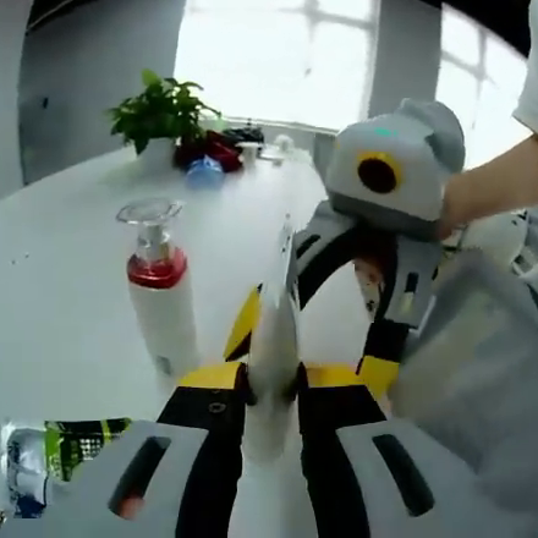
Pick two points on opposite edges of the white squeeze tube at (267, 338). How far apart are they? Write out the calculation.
Real size ~ 1.7 cm
Edge pixels: (252, 336), (297, 343)
Apparent size = sqrt((297 - 252)**2 + (343 - 336)**2) = 46 px
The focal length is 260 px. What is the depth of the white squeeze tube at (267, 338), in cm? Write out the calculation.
Depth = focal length * real size / apparent size = 260 * 1.7 / 46 = 9.6 cm
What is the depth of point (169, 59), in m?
1.701
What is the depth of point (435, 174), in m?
0.110
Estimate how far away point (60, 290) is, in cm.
28.8
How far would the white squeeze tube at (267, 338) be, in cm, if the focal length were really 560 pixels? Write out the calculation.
Depth = focal length * real size / apparent size = 560 * 1.7 / 46 = 20.7 cm
